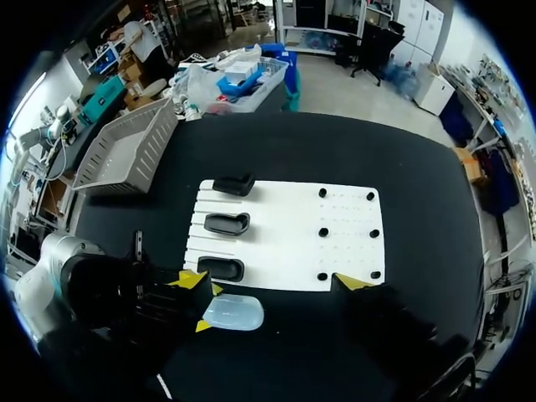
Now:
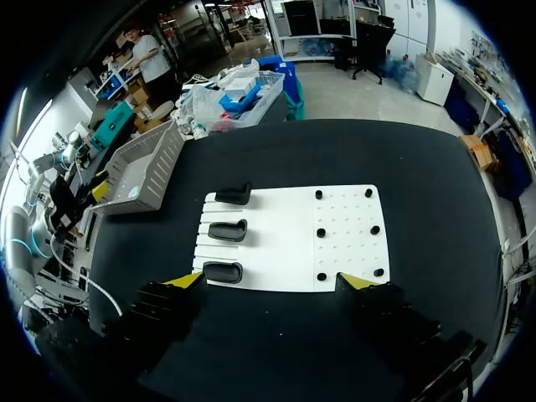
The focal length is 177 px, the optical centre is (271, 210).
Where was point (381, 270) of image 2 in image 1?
[378, 273]
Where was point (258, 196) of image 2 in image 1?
[259, 188]
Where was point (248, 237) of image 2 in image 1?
[247, 231]
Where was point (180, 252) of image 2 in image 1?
[170, 243]
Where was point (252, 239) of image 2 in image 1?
[252, 234]
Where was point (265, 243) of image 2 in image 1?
[265, 239]
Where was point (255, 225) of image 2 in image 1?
[256, 219]
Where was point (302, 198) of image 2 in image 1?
[305, 194]
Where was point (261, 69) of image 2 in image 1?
[263, 55]
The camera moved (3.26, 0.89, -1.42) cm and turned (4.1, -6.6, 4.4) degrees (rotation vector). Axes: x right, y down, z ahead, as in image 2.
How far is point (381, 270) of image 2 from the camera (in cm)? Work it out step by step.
Match in image 1: (378, 273)
Lens distortion: too large to triangulate
Depth by eye ≈ 19.4 cm
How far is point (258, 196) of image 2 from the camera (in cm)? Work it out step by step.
Match in image 1: (259, 188)
Lens distortion: small
Without the rotation = (259, 188) rotated by (-4.1, 6.6, -4.4) degrees = (278, 201)
Parallax in x = 278 - 258 = 20 px
Pixels from centre = 278 - 271 = 7 px
Depth = (focal length * move right - pixels from centre * move ahead) / parallax = (177 * 3.26 - 7 * (-1.42)) / 20 = (577.02 - (-9.94)) / 20 = 586.96 / 20 = 29.3 cm
